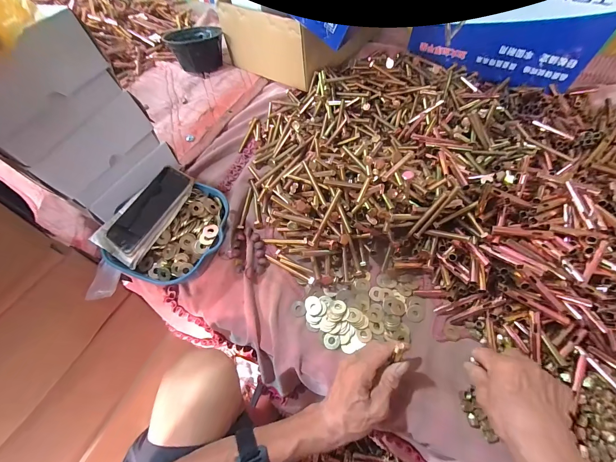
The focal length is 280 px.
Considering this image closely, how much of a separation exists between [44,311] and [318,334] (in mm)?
425

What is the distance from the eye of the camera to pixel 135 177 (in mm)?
491

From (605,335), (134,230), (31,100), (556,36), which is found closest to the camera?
(31,100)

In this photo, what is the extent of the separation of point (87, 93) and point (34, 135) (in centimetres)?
8.9

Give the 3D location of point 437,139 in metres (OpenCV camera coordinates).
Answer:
(0.263, -0.186, 0.569)

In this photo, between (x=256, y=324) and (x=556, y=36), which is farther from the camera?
(x=556, y=36)

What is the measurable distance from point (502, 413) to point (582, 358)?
18.2 cm

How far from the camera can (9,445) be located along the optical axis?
0.421 meters

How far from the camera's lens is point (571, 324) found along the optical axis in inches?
15.53

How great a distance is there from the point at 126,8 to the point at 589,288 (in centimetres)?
133.9

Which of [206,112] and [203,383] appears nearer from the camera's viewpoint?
[203,383]

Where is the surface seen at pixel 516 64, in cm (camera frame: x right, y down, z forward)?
(49.9, -39.8, 67.3)

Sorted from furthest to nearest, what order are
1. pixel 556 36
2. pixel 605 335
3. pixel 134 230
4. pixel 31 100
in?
pixel 556 36 > pixel 134 230 > pixel 605 335 > pixel 31 100

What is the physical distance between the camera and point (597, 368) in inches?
14.88

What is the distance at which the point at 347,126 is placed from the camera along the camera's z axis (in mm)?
631

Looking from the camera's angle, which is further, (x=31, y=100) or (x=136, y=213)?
(x=136, y=213)

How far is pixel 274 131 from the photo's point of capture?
0.662m

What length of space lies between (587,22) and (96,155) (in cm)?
95.6

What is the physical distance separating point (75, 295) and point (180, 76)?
0.643m

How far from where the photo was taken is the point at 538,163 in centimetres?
58.4

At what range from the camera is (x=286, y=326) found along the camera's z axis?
1.455ft

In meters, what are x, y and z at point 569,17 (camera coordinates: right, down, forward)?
(0.539, -0.441, 0.578)

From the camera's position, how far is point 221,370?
1.237 ft
